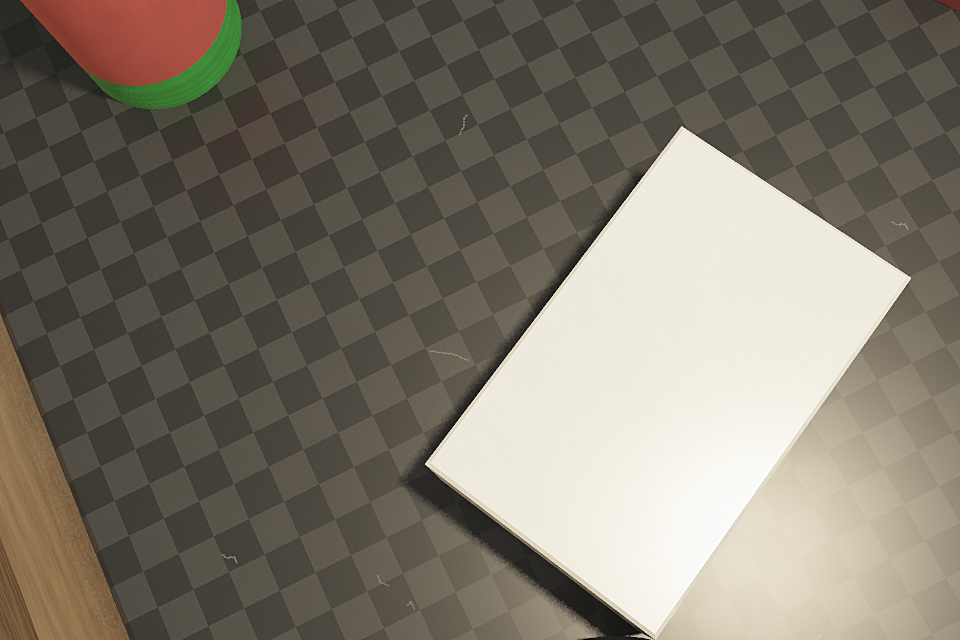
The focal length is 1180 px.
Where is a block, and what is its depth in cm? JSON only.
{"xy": [667, 380], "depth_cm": 24.7}
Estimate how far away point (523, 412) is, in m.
0.248
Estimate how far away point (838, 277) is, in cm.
25.0
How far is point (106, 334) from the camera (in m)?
0.298
